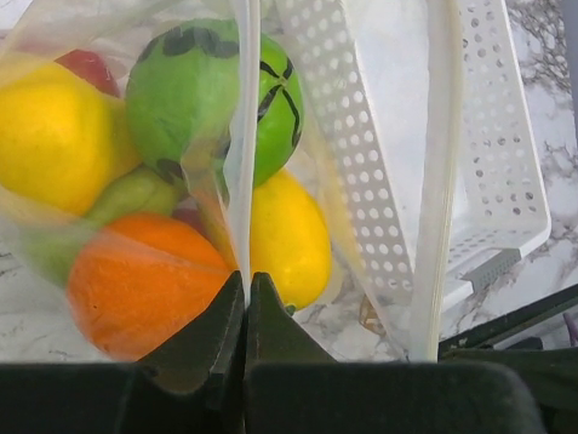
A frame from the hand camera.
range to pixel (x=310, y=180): 41.2 centimeters
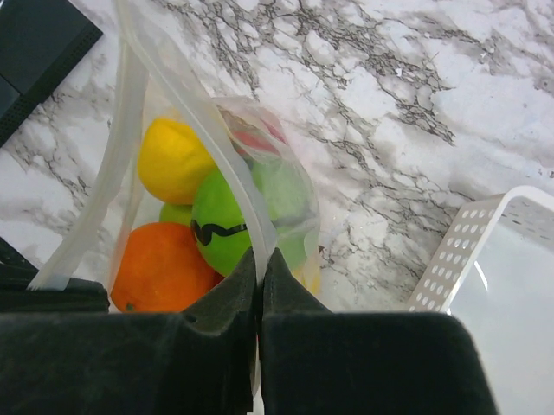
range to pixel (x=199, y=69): 34.9 centimeters
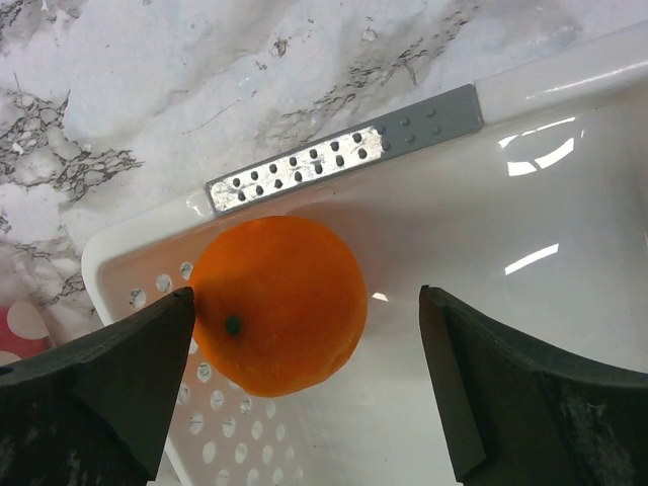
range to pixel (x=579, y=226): 16.6 centimeters
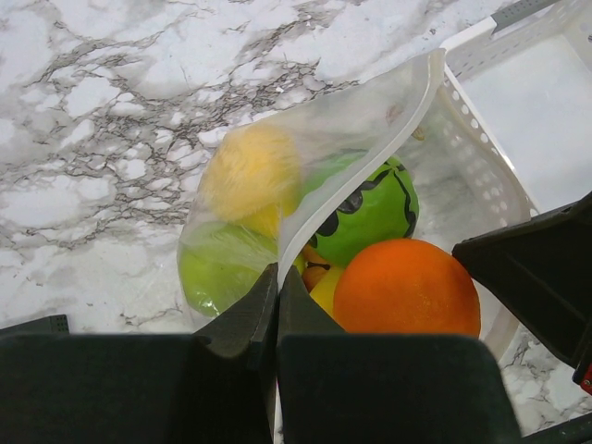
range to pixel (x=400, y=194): 21.0 centimeters
